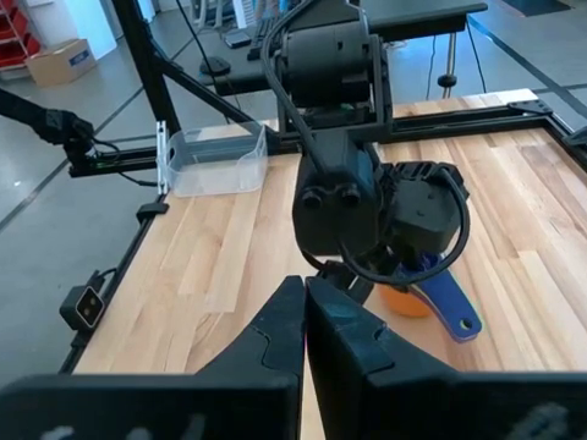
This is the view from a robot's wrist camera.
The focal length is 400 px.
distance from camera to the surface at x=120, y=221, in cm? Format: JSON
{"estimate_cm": 229.0}
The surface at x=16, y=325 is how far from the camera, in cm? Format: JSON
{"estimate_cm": 172.6}
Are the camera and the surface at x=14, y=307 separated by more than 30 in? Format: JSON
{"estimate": true}
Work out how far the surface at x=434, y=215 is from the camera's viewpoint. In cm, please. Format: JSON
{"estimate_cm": 32.7}
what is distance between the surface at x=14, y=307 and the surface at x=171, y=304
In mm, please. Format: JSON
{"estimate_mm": 1780}
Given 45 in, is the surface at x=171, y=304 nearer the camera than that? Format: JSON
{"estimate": true}
